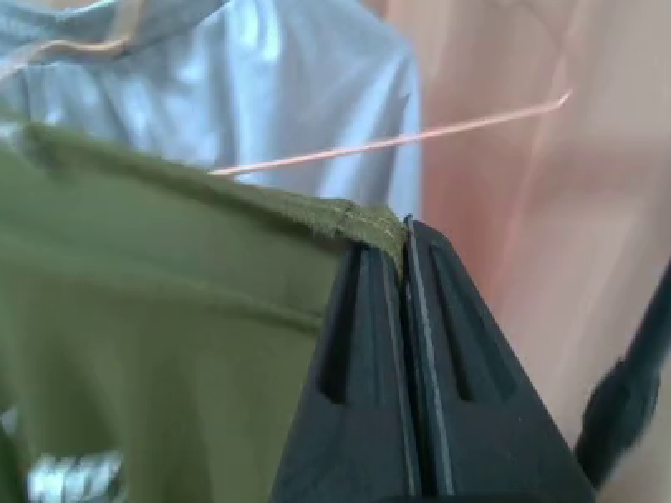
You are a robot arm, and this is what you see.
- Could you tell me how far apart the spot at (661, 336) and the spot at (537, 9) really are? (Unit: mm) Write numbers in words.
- Three hundred fifty-four millimetres.
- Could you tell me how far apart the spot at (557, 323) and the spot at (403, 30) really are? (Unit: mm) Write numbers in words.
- Three hundred seventy-three millimetres.
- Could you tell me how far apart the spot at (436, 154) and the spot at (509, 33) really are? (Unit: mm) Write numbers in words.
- One hundred forty-five millimetres.
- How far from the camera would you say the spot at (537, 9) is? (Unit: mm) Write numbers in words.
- Four hundred eighty-five millimetres.
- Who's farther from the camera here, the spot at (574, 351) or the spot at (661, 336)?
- The spot at (574, 351).
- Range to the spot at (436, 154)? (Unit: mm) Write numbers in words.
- Five hundred ninety-eight millimetres.
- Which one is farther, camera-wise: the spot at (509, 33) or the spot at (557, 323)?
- The spot at (557, 323).
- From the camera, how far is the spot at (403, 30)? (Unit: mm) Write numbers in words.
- Five hundred sixty-two millimetres.
